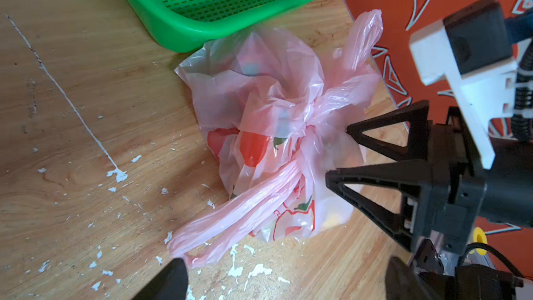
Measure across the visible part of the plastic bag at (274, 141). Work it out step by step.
Real size ≈ 21.1 cm
Opposite edges: (270, 240), (280, 29)
Apparent size = √((280 - 270)² + (240 - 29)²) = 211 px
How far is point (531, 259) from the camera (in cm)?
56.5
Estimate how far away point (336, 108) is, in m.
0.231
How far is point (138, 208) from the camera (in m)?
0.240
